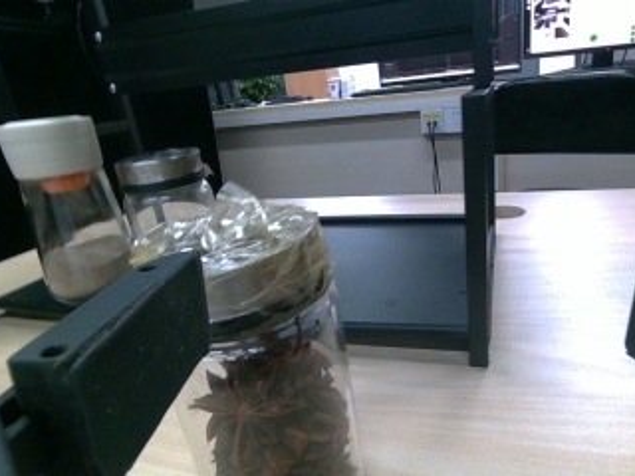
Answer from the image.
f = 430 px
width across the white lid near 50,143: 4.2cm.
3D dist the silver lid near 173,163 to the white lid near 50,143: 12.1cm.
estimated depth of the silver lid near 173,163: 29.4cm.
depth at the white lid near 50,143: 33.1cm.
